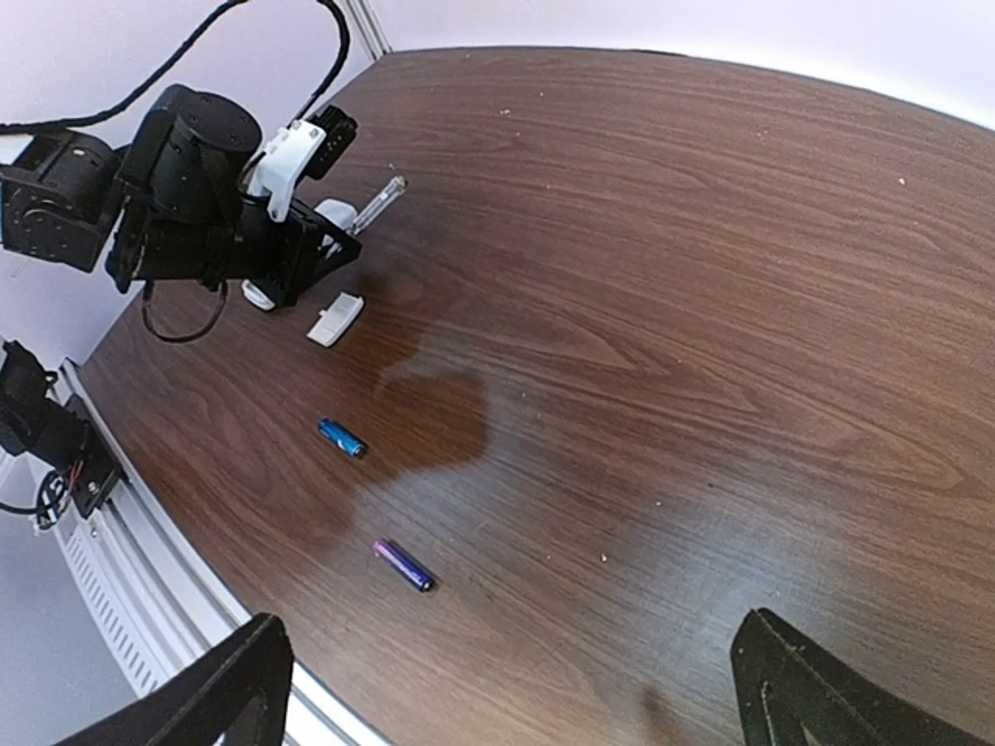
[request] How far should the hand move laterally to line up with the blue battery located at x=333, y=431?
(A) right 123mm
(B) left 123mm
[reply] B
[request] 590mm forward along the gripper axis — would that still leave it short of the blue battery located at x=333, y=431?
(A) Yes
(B) No
[reply] B
